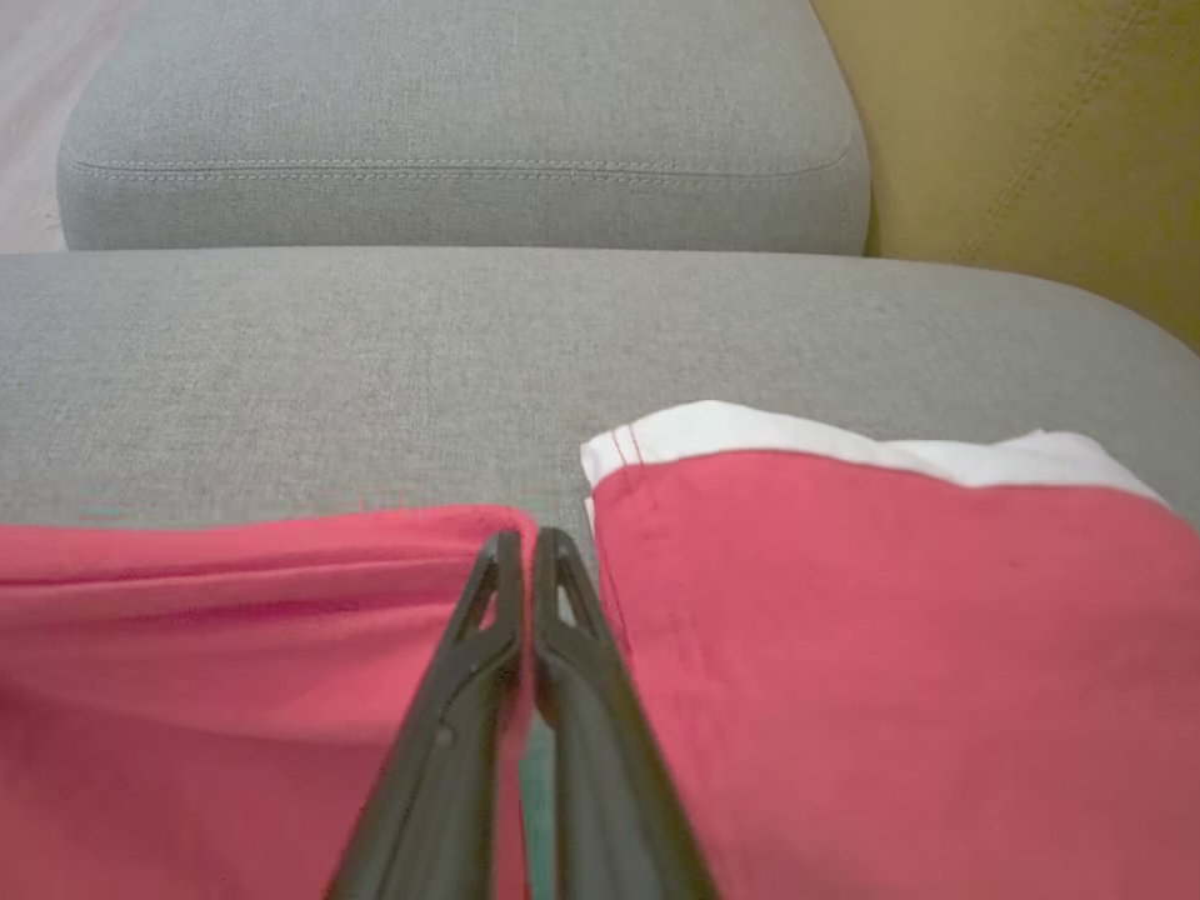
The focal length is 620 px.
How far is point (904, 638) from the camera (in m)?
0.13
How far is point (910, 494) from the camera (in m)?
0.15
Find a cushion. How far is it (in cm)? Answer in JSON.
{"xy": [560, 123], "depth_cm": 35.8}
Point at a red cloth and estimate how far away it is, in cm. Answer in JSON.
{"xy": [49, 710], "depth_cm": 14.7}
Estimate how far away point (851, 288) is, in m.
0.27
